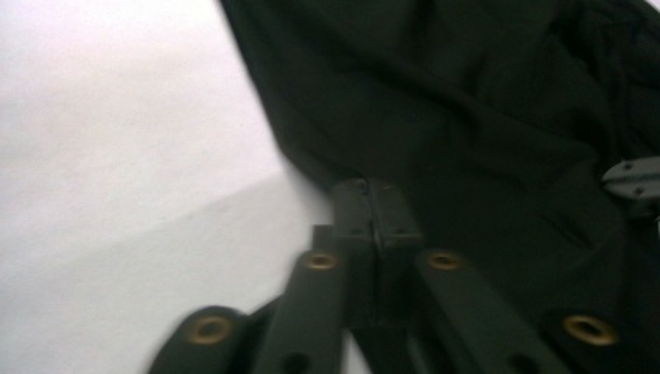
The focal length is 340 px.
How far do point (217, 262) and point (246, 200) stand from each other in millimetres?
24

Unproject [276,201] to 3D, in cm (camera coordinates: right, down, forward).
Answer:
(-2.0, 0.5, 12.6)

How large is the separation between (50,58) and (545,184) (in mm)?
226

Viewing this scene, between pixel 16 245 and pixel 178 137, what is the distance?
56mm

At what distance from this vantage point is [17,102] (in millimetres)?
111

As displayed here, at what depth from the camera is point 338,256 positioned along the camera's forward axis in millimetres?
72

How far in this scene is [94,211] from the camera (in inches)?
4.14

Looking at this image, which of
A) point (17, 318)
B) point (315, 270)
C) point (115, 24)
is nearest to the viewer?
point (315, 270)

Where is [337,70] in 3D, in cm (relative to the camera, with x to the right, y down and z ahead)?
(0.3, -5.4, 15.7)

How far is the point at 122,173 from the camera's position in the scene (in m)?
0.112

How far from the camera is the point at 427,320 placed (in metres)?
0.065

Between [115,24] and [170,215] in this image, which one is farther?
[115,24]

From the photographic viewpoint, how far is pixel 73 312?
0.307 feet

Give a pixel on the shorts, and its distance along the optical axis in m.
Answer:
[467,117], 0.174 m

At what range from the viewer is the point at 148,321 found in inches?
3.87

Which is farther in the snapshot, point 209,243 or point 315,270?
point 209,243

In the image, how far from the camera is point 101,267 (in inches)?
3.94

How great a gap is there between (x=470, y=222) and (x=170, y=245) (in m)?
0.119
